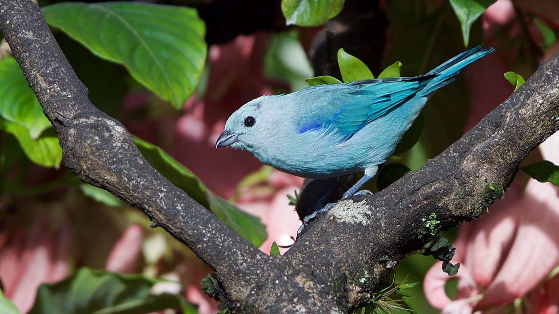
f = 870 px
Measure longest side of the blue-gray tanager. Tell me briefly. That's around 153mm.
How far away does the green leaf seen at (140, 41) sit from the point where this was shot? Tell me briefly. Somewhere near 517mm.
need width of the blue-gray tanager
Tell me briefly. Roughly 58mm.
